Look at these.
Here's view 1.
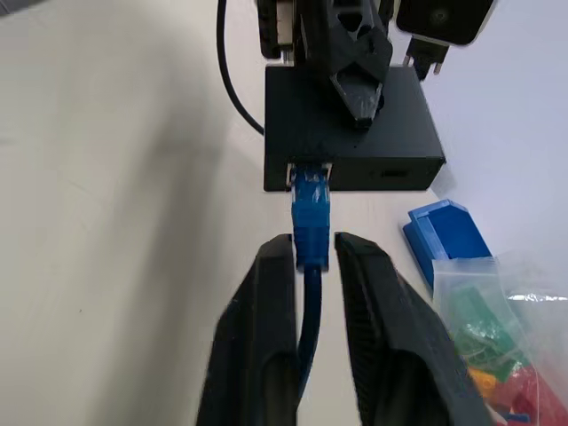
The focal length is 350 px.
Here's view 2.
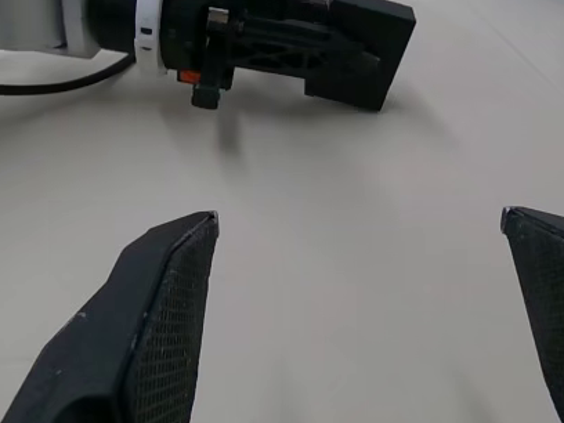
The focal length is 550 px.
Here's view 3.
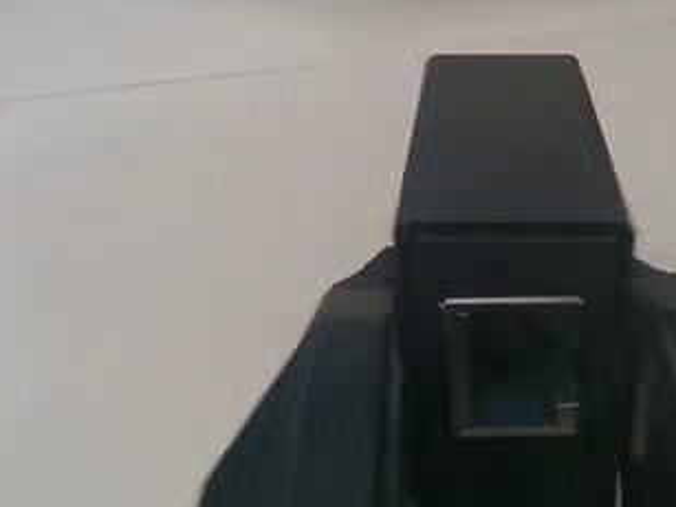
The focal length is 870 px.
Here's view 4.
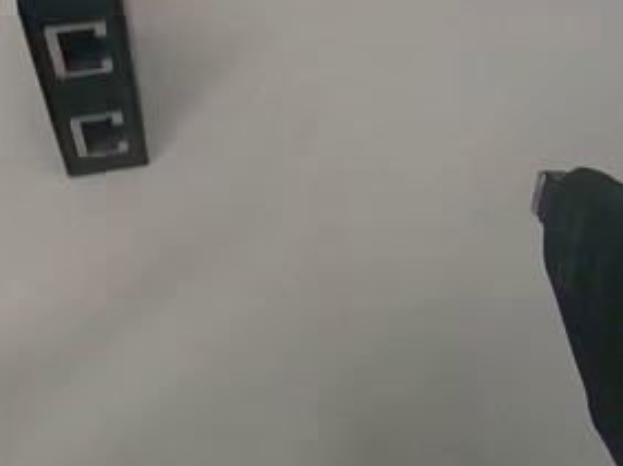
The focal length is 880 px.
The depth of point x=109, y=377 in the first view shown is 14cm.
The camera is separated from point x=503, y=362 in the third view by 8cm.
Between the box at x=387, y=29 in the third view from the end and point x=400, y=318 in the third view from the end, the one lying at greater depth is the box at x=387, y=29 in the third view from the end.
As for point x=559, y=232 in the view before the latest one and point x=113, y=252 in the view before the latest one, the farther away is point x=113, y=252 in the view before the latest one.
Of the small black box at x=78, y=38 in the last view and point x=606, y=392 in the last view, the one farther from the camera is the small black box at x=78, y=38 in the last view.
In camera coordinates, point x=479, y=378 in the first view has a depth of 36cm.
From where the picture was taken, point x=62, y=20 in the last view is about 15cm away.
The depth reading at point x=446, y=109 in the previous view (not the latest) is 10cm.
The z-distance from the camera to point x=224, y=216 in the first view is 25cm.
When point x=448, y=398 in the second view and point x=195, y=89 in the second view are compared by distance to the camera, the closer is point x=448, y=398 in the second view.
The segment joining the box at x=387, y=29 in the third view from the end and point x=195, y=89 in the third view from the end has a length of 10cm.
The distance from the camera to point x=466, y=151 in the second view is 28cm.
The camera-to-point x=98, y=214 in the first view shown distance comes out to 17cm.
